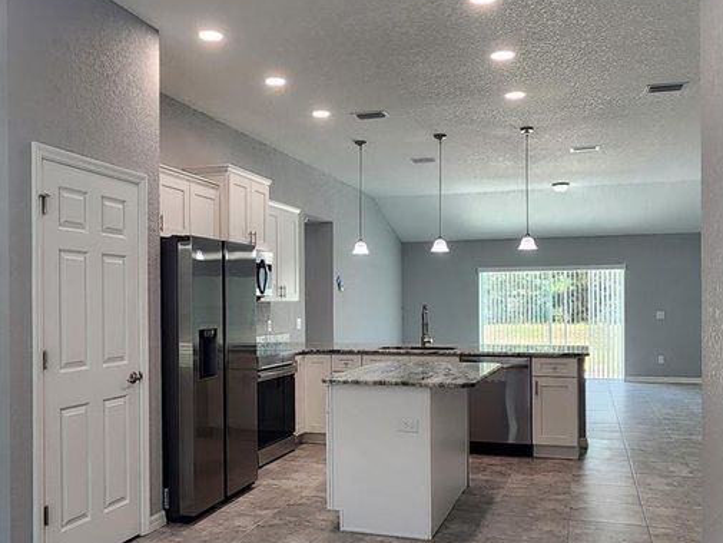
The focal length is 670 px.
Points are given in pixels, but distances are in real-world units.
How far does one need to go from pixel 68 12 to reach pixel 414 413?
8.74 ft

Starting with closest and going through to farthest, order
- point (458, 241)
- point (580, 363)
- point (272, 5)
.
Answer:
point (272, 5)
point (580, 363)
point (458, 241)

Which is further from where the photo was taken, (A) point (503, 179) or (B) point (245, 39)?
(A) point (503, 179)

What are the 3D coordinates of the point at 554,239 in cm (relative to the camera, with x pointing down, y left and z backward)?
(-54, -335, -1164)

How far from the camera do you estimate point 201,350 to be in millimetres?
4066

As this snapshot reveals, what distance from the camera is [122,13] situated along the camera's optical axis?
12.2ft

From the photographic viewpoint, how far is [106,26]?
141 inches

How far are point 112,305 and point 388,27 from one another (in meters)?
2.20

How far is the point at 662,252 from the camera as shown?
11092mm

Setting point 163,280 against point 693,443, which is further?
point 693,443

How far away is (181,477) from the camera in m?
3.89

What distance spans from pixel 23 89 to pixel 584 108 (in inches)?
167

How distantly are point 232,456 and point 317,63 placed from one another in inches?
105

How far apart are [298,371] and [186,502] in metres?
2.37

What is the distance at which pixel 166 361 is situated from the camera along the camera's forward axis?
3.93m

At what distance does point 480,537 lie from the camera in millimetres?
3620

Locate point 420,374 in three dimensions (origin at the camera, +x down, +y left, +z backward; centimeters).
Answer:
(60, -34, -387)

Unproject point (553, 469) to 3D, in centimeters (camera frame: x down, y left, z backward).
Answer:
(154, -149, -516)

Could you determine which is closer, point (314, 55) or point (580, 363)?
point (314, 55)

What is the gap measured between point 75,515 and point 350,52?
3.09 m

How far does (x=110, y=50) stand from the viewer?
3615 mm

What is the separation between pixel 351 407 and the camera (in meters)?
3.76

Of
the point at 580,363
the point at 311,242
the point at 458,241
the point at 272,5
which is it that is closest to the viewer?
the point at 272,5
